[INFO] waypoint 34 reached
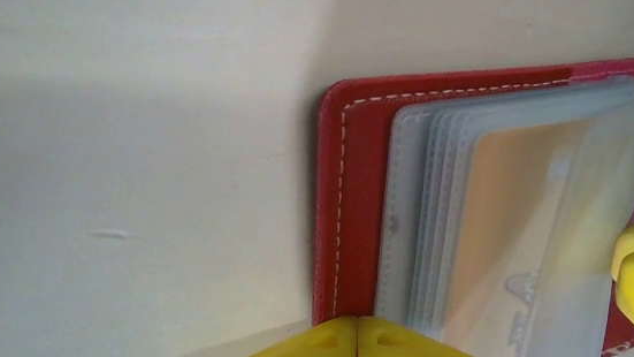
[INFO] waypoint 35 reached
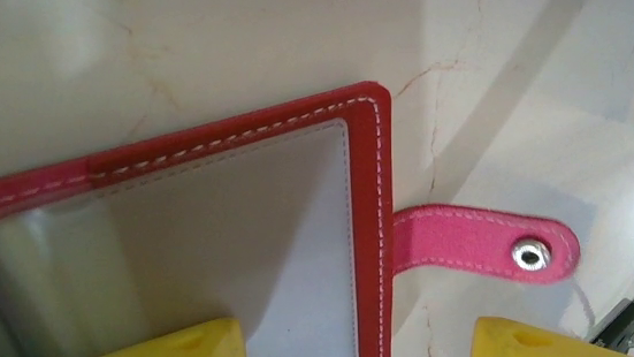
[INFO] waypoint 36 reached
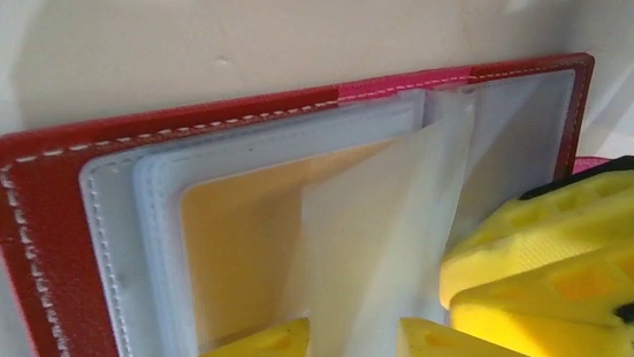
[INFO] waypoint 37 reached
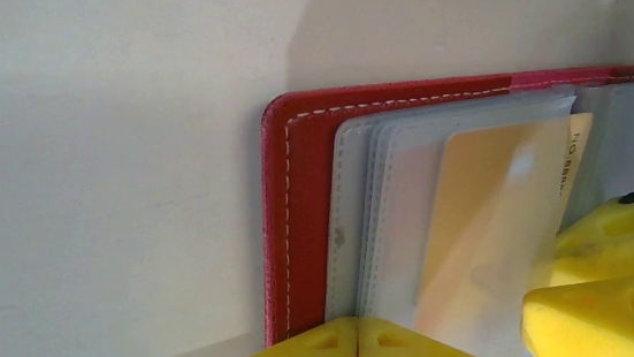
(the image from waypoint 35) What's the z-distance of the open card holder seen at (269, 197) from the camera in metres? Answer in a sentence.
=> The open card holder seen at (269, 197) sits about 0.089 meters away.
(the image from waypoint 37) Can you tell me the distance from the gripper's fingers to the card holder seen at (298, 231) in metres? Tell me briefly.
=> 0.031 meters away.
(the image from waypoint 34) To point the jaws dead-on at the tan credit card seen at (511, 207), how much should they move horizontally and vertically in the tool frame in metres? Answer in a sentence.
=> Correction is 0.032 meters to the right and 0.024 meters up.
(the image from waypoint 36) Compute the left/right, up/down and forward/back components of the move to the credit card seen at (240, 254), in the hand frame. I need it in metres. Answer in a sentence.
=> It's 0.023 meters to the left, 0.019 meters up and 0.003 meters forward.
